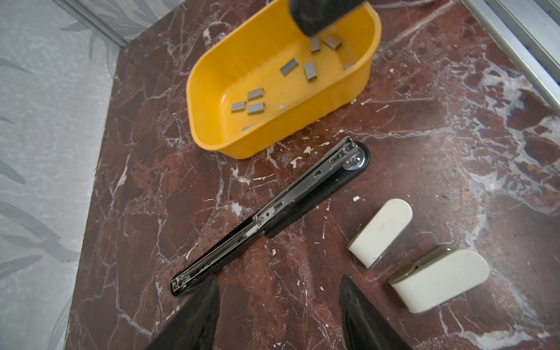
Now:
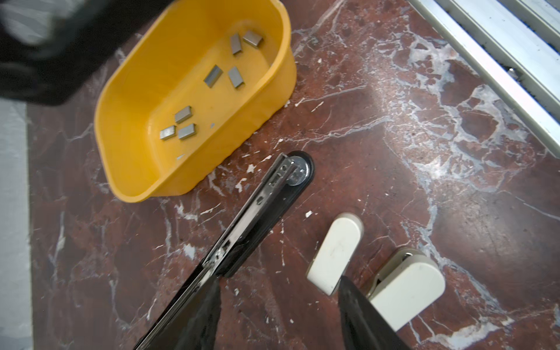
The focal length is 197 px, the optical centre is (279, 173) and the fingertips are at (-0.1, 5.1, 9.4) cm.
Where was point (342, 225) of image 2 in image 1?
[396, 204]
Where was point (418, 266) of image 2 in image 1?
[465, 252]
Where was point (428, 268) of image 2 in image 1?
[476, 256]
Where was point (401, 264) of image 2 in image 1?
[444, 253]
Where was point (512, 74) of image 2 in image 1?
out of view
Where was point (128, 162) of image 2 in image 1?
[205, 120]
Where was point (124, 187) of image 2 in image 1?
[202, 137]
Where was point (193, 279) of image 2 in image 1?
[240, 229]
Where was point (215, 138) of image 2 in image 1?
[285, 116]
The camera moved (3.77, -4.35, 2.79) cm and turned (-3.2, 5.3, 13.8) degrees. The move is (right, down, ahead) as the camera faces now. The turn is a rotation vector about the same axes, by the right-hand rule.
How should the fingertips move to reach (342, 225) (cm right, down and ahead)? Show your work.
Match in image 1: (396, 204)
Lens distortion: small
Without the rotation = (396, 204) rotated by (3.2, -5.3, -13.8) degrees = (375, 167)
Shift in y = 167 − 225 = -58 px
Pixels from centre = 167 − 173 = -6 px
Depth = (focal length × move down − pixels from centre × move ahead) ÷ shift = (197 × (-4.35) − (-6) × 2.79) ÷ (-58) = (-856.95 − (-16.74)) ÷ (-58) = -840.21 ÷ (-58) = 14.5 cm
Right of the camera ≈ 4.7 cm
Down from the camera ≈ 3.6 cm
Offset = (right, down, depth) − fingertips = (4.7, 3.6, 14.5) − (-0.1, 5.1, 9.4) = (4.8, -1.5, 5.1) cm
Between the fingers? no
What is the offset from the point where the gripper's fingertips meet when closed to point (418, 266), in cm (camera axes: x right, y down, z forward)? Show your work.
Match in image 1: (465, 252)
Lens distortion: small
Without the rotation = (465, 252) rotated by (3.2, -5.3, -13.8) degrees = (442, 194)
Shift in y = 194 − 266 = -72 px
Pixels from centre = 194 − 173 = 21 px
Depth = (focal length × move down − pixels from centre × move ahead) ÷ shift = (197 × (-4.35) − 21 × 2.79) ÷ (-72) = (-856.95 − 58.59) ÷ (-72) = -915.54 ÷ (-72) = 12.7 cm
Right of the camera ≈ 9.0 cm
Down from the camera ≈ 5.6 cm
Offset = (right, down, depth) − fingertips = (9.0, 5.6, 12.7) − (-0.1, 5.1, 9.4) = (9.1, 0.5, 3.3) cm
Between the fingers? no
